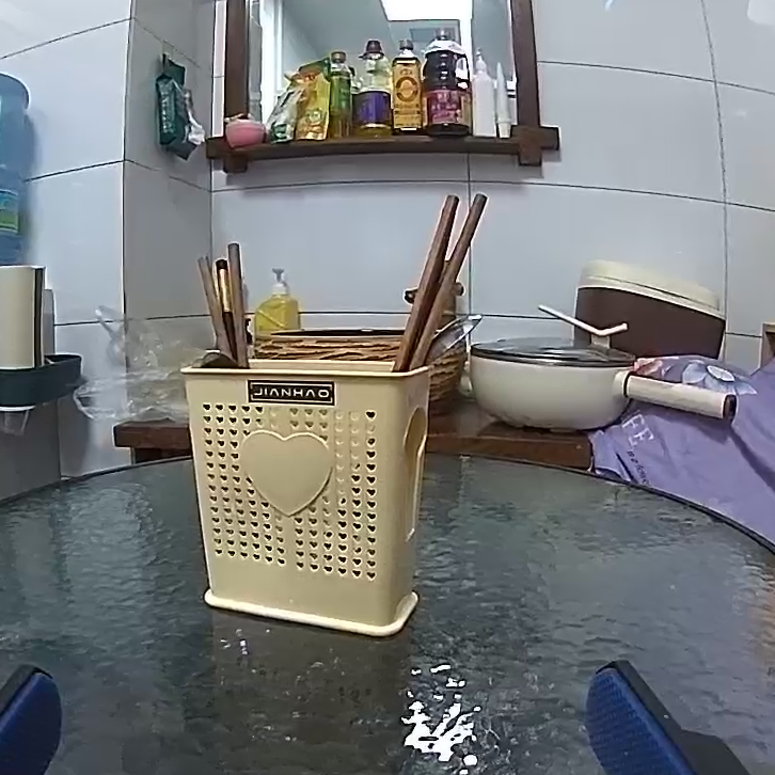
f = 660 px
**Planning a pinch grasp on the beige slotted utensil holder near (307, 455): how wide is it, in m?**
around 0.137 metres

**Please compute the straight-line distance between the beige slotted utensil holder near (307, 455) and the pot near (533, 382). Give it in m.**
around 0.685 metres

